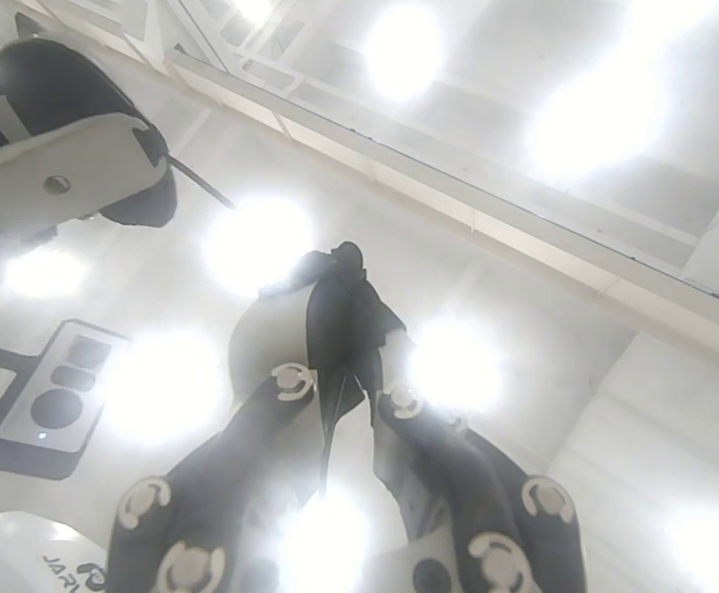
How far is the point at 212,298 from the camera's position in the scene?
4037 mm

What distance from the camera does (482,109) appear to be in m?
3.482

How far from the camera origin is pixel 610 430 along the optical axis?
242.6 cm

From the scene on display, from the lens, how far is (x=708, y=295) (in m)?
1.906

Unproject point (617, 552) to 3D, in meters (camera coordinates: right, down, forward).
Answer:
(1.408, 1.393, 2.177)

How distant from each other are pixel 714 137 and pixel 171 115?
16.502ft

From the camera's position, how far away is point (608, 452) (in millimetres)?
2372

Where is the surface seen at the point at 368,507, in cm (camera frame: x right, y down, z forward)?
(7.3, 171.1, 321.2)

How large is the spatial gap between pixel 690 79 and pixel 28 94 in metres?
4.160

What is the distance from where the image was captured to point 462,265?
3.543 m

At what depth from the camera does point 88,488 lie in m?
3.323

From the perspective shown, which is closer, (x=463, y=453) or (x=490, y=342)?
(x=463, y=453)

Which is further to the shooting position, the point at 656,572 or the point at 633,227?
the point at 633,227

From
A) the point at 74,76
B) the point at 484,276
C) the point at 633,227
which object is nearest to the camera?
the point at 74,76

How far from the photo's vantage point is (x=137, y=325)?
13.342 feet

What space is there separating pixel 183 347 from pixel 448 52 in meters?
3.721

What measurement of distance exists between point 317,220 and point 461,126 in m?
1.577

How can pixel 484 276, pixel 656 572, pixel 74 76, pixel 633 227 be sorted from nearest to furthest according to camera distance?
pixel 74 76 < pixel 656 572 < pixel 633 227 < pixel 484 276

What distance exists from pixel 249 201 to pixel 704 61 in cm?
395.6

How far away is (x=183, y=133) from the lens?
14.375ft

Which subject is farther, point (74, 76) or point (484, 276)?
point (484, 276)

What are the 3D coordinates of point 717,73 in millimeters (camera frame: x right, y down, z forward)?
(2653, -1648, 2978)

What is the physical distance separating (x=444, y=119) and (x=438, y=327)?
1833 mm
